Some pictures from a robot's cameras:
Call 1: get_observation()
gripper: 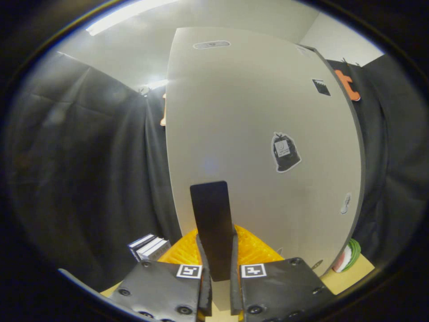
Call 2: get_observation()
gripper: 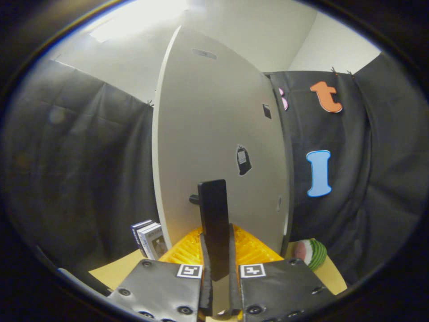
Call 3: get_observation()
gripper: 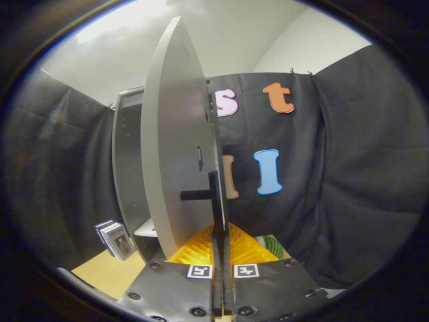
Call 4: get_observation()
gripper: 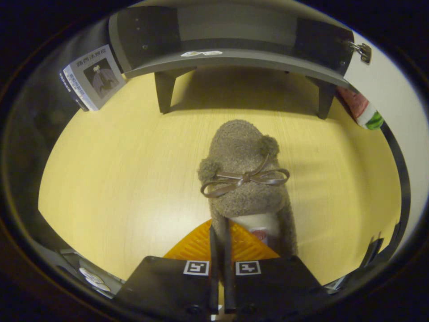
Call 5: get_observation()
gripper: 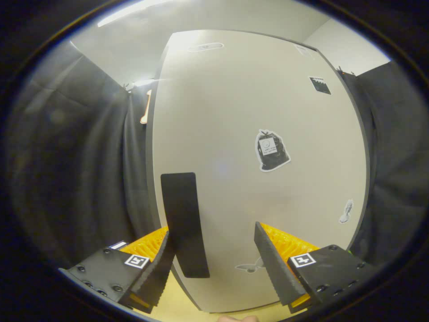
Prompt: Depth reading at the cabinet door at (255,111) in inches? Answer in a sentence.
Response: The cabinet door at (255,111) sits 6.8 in from the camera.

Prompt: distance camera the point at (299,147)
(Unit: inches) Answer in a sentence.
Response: In this image, the depth of the point at (299,147) is roughly 6.7 in.

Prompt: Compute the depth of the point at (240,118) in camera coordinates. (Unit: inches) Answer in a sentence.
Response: Along the camera's viewing axis, the point at (240,118) is 6.8 in out.

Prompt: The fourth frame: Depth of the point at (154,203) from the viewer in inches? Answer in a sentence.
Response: Along the camera's viewing axis, the point at (154,203) is 6.7 in out.

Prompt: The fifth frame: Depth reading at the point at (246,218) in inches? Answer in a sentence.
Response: The point at (246,218) sits 6.2 in from the camera.

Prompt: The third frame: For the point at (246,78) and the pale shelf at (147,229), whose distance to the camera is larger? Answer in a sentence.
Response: Between the point at (246,78) and the pale shelf at (147,229), the more distant from the lens is the point at (246,78).

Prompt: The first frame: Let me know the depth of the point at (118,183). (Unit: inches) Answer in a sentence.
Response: Along the camera's viewing axis, the point at (118,183) is 22.5 in out.

